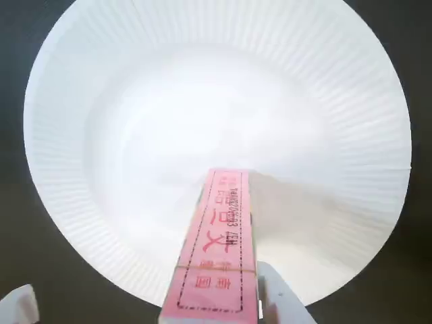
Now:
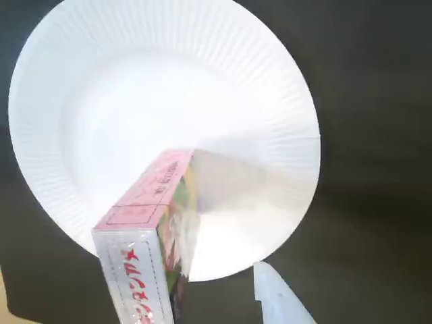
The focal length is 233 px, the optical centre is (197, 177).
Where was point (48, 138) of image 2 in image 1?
[68, 144]
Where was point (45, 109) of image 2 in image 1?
[69, 109]
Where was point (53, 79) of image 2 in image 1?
[84, 74]
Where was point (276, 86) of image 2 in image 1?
[364, 103]
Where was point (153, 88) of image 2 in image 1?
[206, 94]
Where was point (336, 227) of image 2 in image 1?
[402, 274]
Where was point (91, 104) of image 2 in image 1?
[126, 108]
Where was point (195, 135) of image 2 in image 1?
[249, 154]
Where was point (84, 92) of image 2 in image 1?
[120, 92]
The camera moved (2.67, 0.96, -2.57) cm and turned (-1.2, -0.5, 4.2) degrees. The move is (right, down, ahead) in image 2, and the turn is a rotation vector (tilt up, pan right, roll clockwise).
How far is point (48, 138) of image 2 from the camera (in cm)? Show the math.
In image 1: (68, 144)
Lens distortion: small
With the camera's turn undone = (68, 144) rotated by (1.2, 0.5, -4.2) degrees = (68, 149)
Shift in x = 68 - 48 = 20 px
Pixels from centre = 68 - 197 = -129 px
Depth = (focal length × move right - pixels from centre × move ahead) / shift = (233 × 2.67 - (-129) × (-2.57)) / 20 = (622.11 - 331.53) / 20 = 290.58 / 20 = 14.5 cm
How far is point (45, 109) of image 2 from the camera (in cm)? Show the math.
In image 1: (69, 109)
Lens distortion: small
With the camera's turn undone = (69, 109) rotated by (1.2, 0.5, -4.2) degrees = (66, 114)
Shift in x = 66 - 45 = 21 px
Pixels from centre = 66 - 197 = -131 px
Depth = (focal length × move right - pixels from centre × move ahead) / shift = (233 × 2.67 - (-131) × (-2.57)) / 21 = (622.11 - 336.67) / 21 = 285.44 / 21 = 13.6 cm
